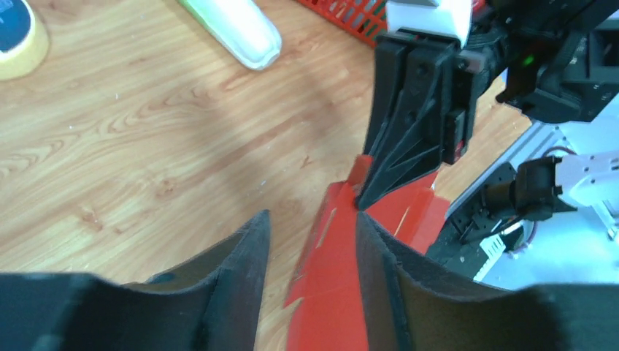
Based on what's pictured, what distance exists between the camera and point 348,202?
0.249 metres

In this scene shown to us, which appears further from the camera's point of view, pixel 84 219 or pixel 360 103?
pixel 360 103

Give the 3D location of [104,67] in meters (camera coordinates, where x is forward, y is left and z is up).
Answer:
(0.407, 0.274, 0.144)

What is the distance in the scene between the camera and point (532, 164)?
48.3 centimetres

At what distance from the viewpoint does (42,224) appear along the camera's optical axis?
1.145 ft

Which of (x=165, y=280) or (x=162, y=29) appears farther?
(x=162, y=29)

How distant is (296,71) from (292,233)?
10.13 inches

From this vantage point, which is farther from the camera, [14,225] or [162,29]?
[162,29]

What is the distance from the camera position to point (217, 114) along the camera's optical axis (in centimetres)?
44.7

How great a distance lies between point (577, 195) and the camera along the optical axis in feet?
1.393

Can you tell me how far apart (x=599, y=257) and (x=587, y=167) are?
0.386 metres

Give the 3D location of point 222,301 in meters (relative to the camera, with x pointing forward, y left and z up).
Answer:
(0.070, 0.021, -0.028)

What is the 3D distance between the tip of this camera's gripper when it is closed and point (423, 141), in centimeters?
13.7

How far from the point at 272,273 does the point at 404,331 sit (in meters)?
0.377

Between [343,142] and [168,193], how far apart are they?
268mm

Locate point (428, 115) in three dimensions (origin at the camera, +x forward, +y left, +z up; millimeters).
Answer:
(226, -81, 45)

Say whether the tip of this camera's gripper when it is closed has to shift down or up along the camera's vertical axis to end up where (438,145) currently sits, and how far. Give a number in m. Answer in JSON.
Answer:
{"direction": "up", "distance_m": 0.043}

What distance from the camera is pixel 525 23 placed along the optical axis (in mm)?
223

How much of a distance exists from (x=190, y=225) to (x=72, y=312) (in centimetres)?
39.7

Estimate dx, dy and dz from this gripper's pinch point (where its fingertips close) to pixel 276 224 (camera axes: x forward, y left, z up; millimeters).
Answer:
(293, 53, -47)

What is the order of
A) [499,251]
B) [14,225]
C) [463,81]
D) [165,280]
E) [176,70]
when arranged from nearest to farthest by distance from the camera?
[165,280], [463,81], [14,225], [176,70], [499,251]

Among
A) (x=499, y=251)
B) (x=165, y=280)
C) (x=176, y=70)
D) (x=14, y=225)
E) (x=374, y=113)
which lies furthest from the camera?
(x=499, y=251)

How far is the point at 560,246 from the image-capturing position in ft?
2.058

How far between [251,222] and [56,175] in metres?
0.367

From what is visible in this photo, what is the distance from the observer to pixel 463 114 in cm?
22.8

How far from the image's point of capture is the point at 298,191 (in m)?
0.464

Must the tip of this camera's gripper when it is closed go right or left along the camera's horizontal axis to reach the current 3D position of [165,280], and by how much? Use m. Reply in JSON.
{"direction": "left", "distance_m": 0.031}
